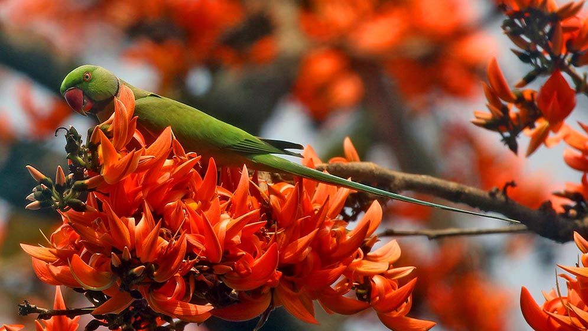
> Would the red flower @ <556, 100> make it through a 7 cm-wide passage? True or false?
True.
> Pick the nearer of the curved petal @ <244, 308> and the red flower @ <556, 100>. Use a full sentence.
Out of the curved petal @ <244, 308> and the red flower @ <556, 100>, closest to the camera is the curved petal.
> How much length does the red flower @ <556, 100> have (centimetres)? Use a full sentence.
The longest side of the red flower @ <556, 100> is approximately 5.5 cm.
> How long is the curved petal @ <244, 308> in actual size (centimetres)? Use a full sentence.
The real-world length of the curved petal @ <244, 308> comes to approximately 4.4 cm.
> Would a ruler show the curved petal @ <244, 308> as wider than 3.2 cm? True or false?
False.
